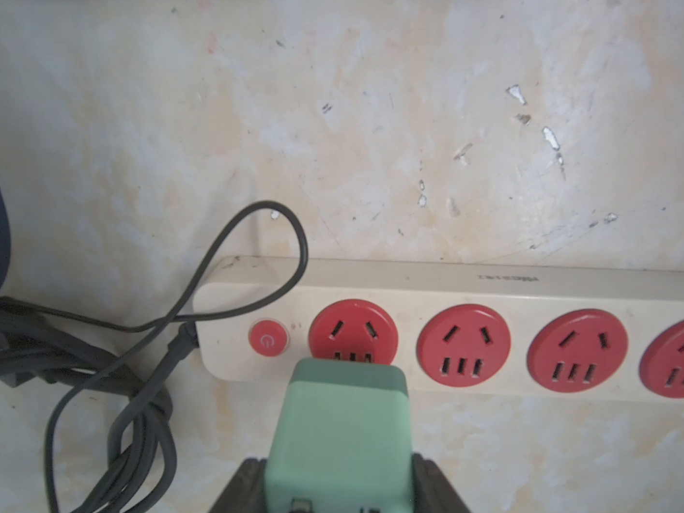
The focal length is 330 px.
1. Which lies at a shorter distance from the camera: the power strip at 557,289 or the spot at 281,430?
the spot at 281,430
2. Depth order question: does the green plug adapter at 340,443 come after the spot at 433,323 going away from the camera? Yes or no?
no
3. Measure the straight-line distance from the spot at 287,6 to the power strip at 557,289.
approx. 14.2 centimetres
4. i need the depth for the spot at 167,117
approx. 13.0 centimetres
